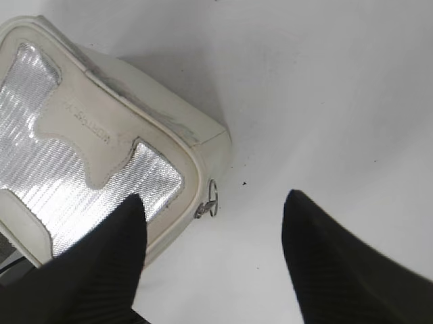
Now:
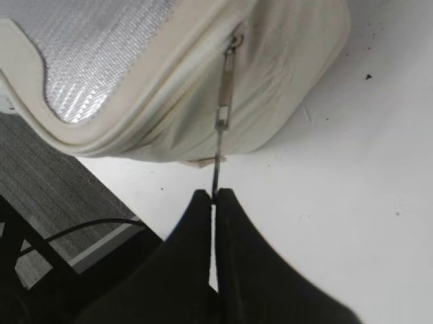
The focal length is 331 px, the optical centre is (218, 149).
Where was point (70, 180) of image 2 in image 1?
out of view
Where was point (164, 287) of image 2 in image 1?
on the gripper
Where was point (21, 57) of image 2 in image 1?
[47, 248]
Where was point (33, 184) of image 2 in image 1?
out of view
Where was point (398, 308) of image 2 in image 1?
out of view
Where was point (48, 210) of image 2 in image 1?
out of view
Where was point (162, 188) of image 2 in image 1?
hidden
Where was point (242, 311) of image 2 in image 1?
on the gripper
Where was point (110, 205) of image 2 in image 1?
hidden
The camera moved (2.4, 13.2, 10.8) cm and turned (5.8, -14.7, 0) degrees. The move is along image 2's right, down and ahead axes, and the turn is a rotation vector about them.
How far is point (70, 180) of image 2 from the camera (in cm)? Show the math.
In image 1: out of view, so can't triangulate
Depth by eye ≈ 125.5 cm
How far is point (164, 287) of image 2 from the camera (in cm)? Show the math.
In image 1: it moves with the camera, so can't triangulate
Depth by eye ≈ 6.6 cm
